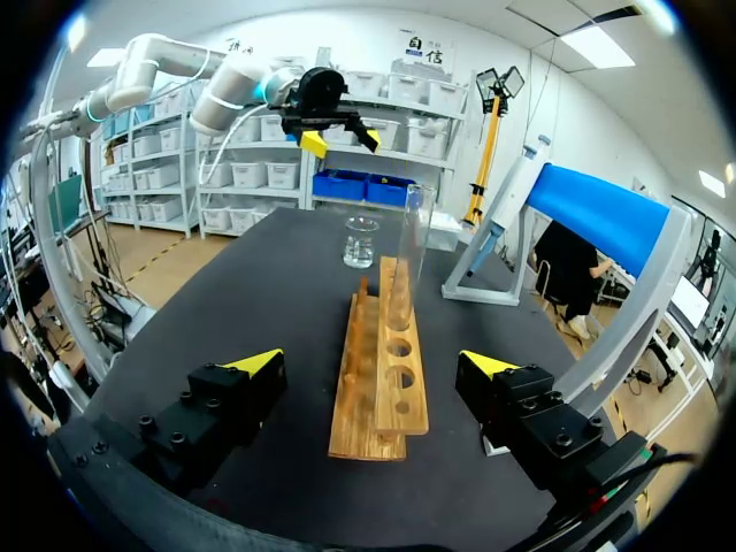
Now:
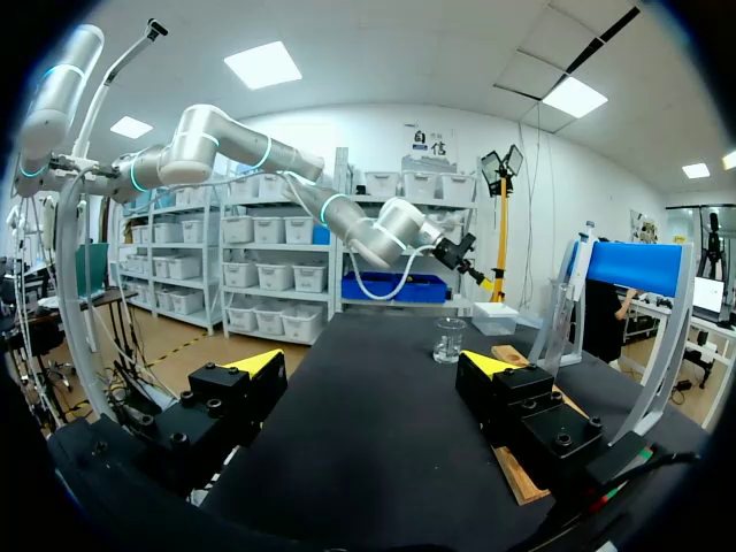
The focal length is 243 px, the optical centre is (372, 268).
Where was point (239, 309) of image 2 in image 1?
[214, 209]
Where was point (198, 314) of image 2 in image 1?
[177, 219]
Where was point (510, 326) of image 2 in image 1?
[451, 241]
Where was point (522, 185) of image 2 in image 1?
[521, 111]
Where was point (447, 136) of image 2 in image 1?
[446, 47]
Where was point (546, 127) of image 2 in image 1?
[560, 64]
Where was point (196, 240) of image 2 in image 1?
[173, 148]
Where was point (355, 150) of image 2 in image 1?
[342, 50]
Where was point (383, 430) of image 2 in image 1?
[250, 325]
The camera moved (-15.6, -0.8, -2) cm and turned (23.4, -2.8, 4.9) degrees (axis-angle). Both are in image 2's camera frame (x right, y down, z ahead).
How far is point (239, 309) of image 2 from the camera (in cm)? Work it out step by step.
In image 1: (214, 209)
Lens distortion: too large to triangulate
Depth by eye ≈ 202.2 cm
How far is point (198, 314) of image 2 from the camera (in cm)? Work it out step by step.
In image 1: (177, 219)
Lens distortion: too large to triangulate
Depth by eye ≈ 226.3 cm
